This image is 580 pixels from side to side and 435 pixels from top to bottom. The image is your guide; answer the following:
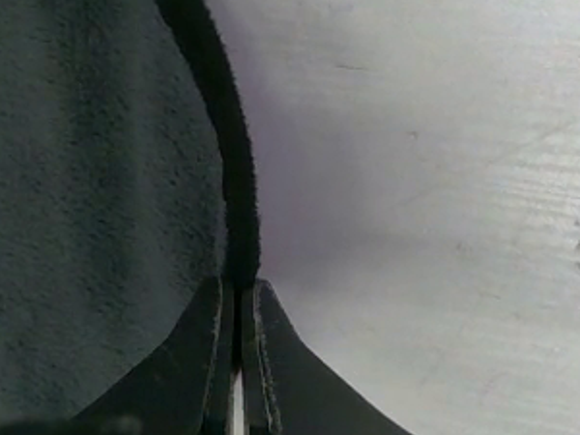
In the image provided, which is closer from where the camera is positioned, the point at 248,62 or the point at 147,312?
the point at 248,62

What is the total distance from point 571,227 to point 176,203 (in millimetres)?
91

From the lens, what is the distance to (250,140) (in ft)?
0.579

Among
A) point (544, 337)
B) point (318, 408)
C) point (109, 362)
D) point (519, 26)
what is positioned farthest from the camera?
point (109, 362)

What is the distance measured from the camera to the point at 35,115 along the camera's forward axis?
0.184 meters

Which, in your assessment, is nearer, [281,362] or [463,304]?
[281,362]

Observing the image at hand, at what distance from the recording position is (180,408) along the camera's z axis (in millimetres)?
84

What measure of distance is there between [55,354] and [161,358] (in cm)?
12.0

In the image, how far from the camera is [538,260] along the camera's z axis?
0.577 ft

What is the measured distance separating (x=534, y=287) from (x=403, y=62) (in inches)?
2.37

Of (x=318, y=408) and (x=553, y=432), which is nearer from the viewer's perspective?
(x=318, y=408)

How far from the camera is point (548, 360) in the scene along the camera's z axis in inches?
7.26

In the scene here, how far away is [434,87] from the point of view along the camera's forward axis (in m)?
0.166

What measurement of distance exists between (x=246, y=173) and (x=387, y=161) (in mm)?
33

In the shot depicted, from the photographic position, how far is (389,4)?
0.529ft

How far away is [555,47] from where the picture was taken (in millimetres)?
159

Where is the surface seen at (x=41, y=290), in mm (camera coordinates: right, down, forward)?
(-67, 20, 202)

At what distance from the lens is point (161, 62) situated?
0.173 metres

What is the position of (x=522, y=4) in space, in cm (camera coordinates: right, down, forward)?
(4.7, -4.3, 15.7)

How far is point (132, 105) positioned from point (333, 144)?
0.158ft

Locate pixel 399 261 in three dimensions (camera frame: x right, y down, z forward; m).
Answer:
(0.025, 0.010, 0.182)

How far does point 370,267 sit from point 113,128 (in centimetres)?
7.0

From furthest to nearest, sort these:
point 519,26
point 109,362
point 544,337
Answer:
point 109,362, point 544,337, point 519,26
